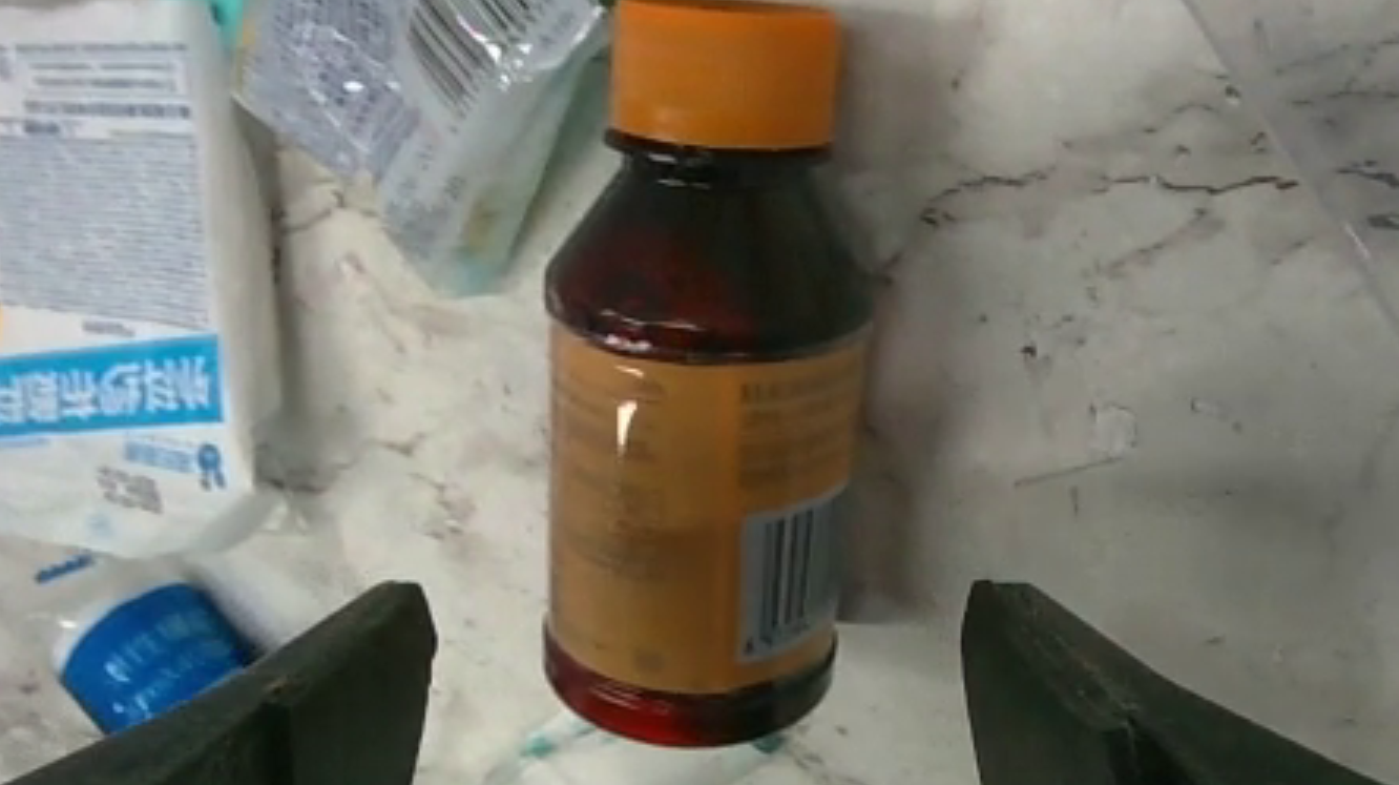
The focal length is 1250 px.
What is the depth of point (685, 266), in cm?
15.3
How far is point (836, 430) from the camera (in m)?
0.161
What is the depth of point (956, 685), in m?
0.197
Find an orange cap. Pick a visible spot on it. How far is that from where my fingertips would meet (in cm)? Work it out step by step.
Where the fingertips would meet: pixel (695, 606), depth ≈ 14.9 cm
Orange cap: pixel (716, 70), depth ≈ 14.7 cm
Ahead = object depth - fingertip depth = 14.7 - 14.9 = -0.2 cm
Right of the fingertips ≈ 0.3 cm
Down from the fingertips ≈ -6.4 cm
Total distance = sqrt(ahead^2 + right^2 + down^2) = sqrt((-0.2)^2 + 0.3^2 + (-6.4)^2) = 6.4 cm
